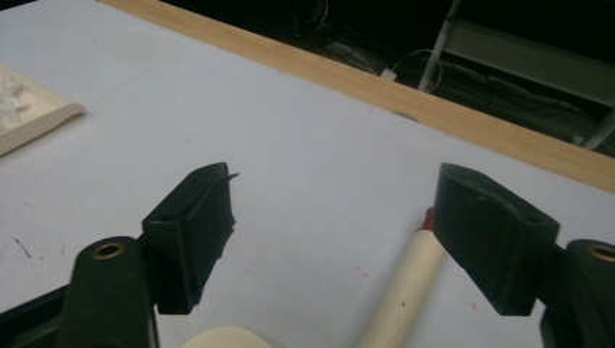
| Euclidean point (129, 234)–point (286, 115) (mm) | 176 |
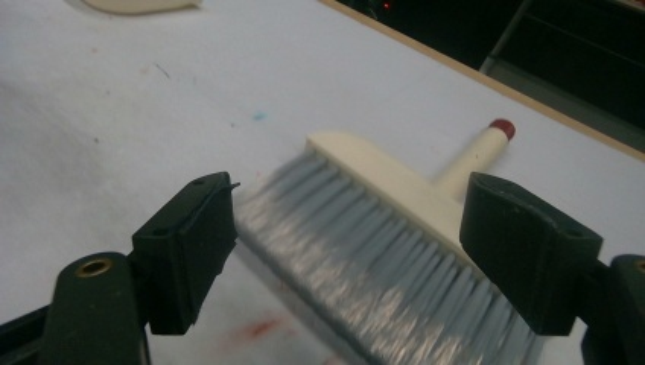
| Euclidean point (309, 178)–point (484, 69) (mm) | 1609 |
